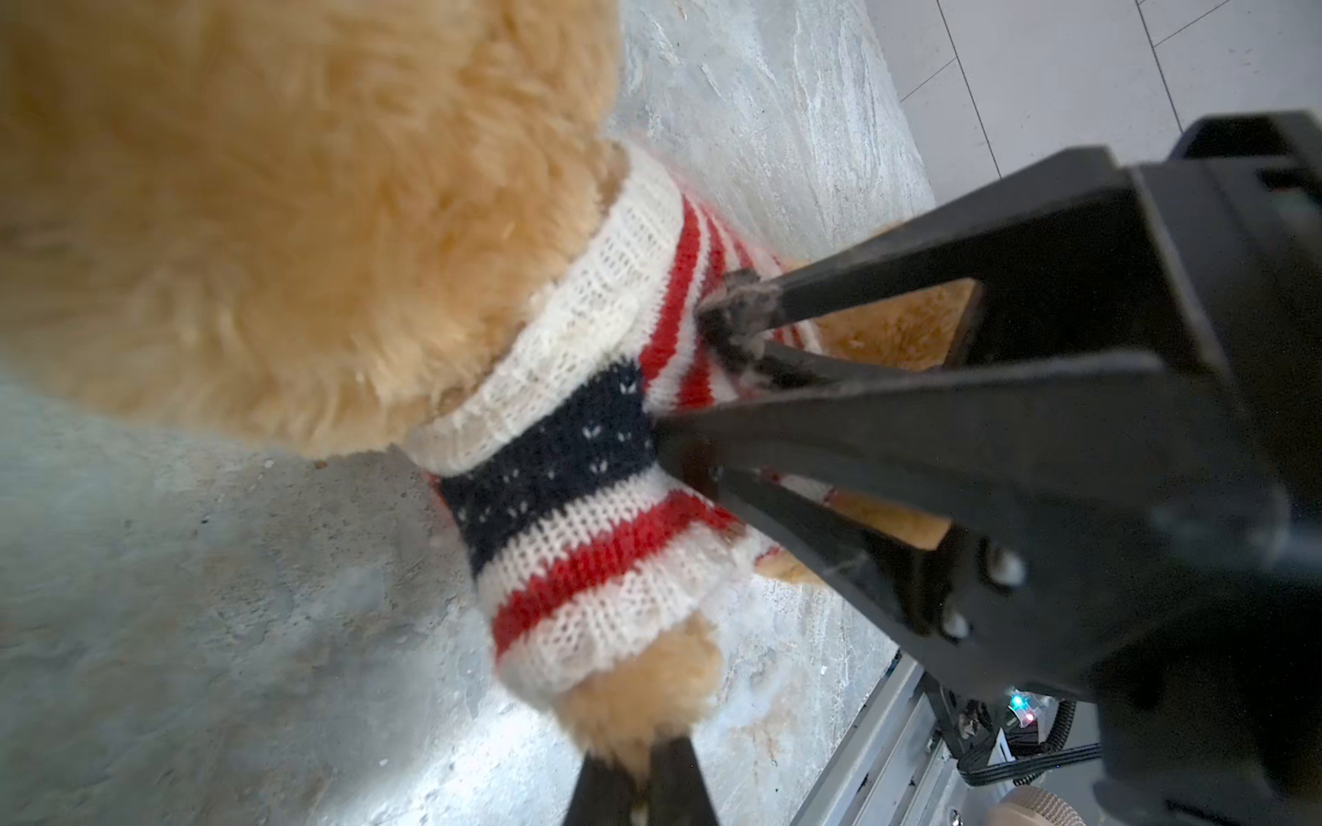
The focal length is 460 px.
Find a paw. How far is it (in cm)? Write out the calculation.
Location: (644, 701)
Edge pixels: (582, 748), (723, 662)
Size in the image = √((723 − 582)² + (748 − 662)²) = 165 px
Real size ≈ 2.8 cm
Depth = focal length × real size ÷ size in the image = 460 × 2.8 ÷ 165 = 7.8 cm
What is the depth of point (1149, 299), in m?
0.07
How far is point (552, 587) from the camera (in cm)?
7.6
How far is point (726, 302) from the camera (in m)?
0.11
